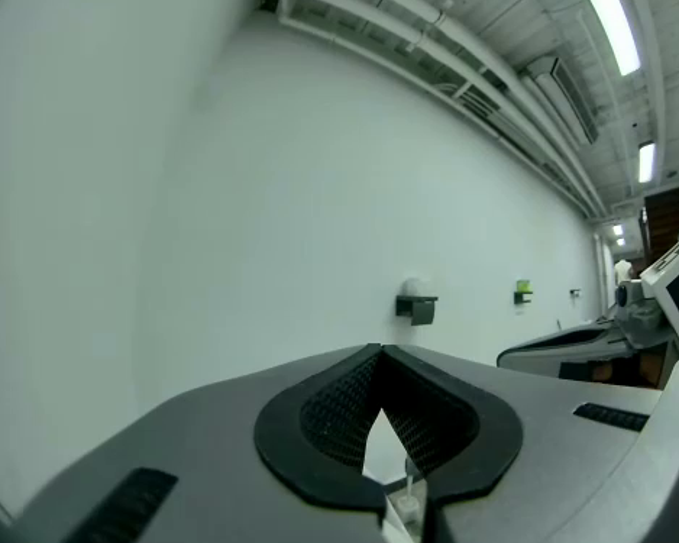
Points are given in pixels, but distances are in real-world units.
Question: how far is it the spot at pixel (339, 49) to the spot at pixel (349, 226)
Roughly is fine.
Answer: 1116 millimeters.

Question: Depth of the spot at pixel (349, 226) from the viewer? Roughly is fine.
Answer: 932 millimeters.

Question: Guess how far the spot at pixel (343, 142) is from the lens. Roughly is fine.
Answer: 926 millimeters.

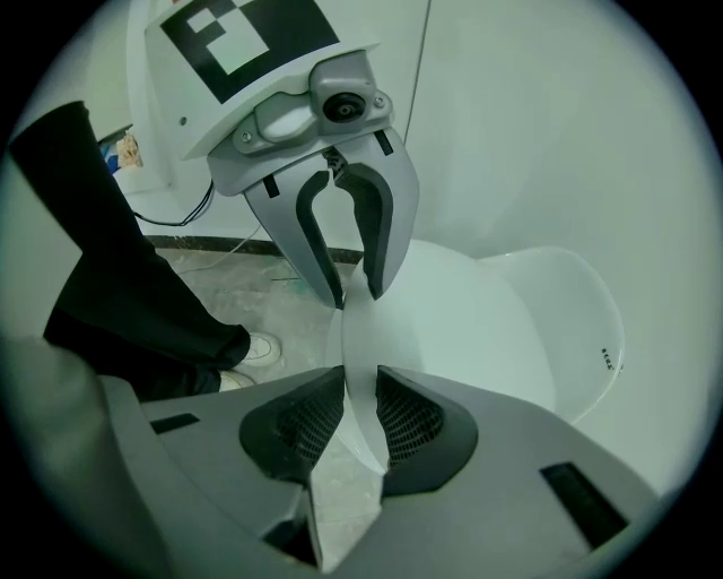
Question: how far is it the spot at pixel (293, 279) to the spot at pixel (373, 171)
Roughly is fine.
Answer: 649 millimeters.

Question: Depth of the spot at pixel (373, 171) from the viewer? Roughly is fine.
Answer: 88 millimeters.

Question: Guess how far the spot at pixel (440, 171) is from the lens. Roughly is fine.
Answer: 495 millimeters.

